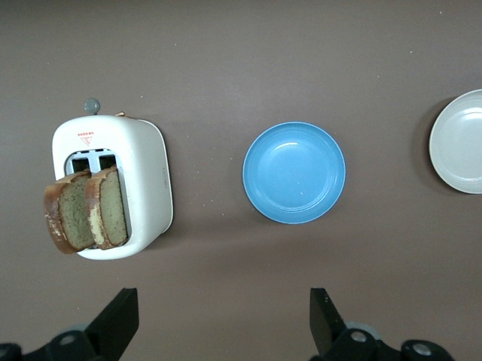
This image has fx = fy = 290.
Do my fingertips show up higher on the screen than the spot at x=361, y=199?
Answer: no
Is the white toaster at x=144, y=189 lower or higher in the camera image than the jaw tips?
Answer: higher
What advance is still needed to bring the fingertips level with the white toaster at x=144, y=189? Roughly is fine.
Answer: 29 cm
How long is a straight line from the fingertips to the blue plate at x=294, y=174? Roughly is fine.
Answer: 44 cm
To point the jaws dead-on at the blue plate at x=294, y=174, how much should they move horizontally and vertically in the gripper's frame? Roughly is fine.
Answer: right 11 cm, up 4 cm
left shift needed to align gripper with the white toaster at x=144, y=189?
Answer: yes
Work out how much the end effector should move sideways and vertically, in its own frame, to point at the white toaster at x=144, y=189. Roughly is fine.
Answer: left 14 cm, up 3 cm
